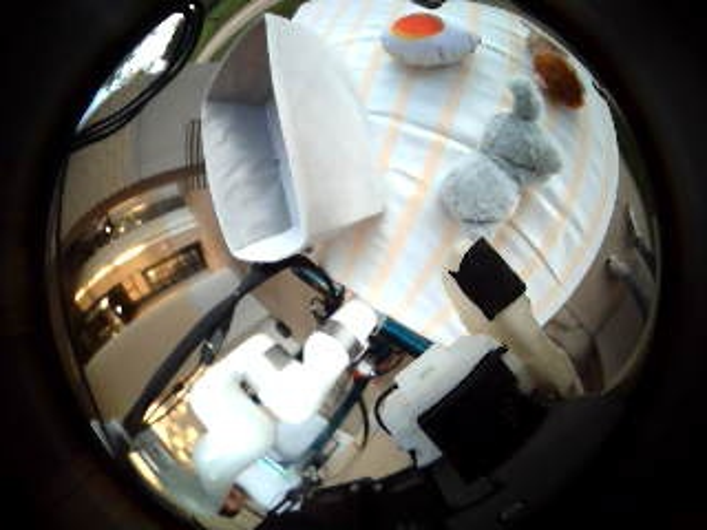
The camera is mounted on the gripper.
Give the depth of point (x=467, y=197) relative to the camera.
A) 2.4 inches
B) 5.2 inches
B) 5.2 inches
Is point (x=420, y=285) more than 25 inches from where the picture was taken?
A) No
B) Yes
A) No
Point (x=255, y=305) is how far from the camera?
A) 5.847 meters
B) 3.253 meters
B) 3.253 meters
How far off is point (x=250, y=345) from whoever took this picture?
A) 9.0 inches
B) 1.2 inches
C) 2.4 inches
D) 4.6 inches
A) 9.0 inches
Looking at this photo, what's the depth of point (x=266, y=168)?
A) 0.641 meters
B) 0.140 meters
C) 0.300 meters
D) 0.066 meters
C) 0.300 meters
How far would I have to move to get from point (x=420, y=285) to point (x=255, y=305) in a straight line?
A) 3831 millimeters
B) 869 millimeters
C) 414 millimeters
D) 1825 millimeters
A) 3831 millimeters
